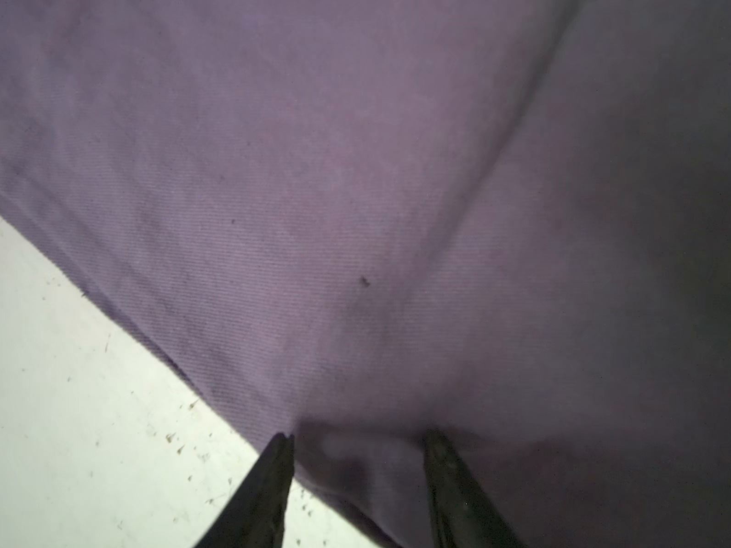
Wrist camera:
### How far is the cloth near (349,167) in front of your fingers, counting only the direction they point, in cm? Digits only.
4.9

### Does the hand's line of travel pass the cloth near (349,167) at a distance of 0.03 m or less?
no

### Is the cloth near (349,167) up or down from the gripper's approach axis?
up

